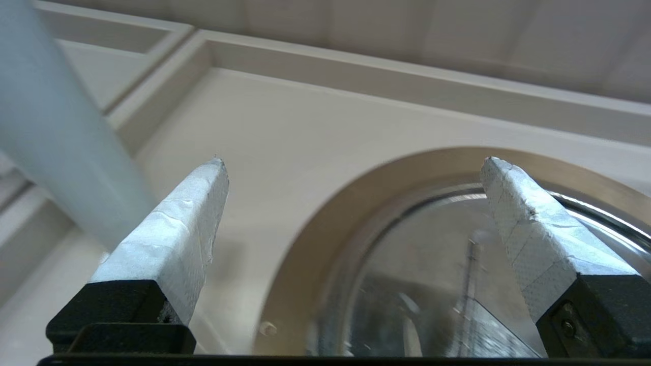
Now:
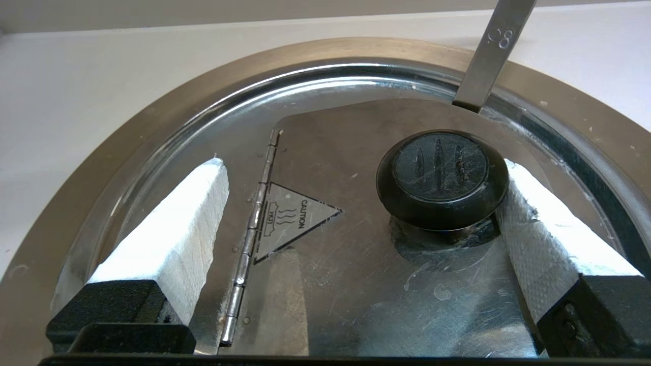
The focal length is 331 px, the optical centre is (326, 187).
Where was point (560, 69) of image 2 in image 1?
out of view
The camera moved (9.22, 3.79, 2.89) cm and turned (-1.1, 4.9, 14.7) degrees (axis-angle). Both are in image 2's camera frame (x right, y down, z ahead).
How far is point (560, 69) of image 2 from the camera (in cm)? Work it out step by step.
Match in image 1: out of view, so can't triangulate
Depth by eye ≈ 20.4 cm
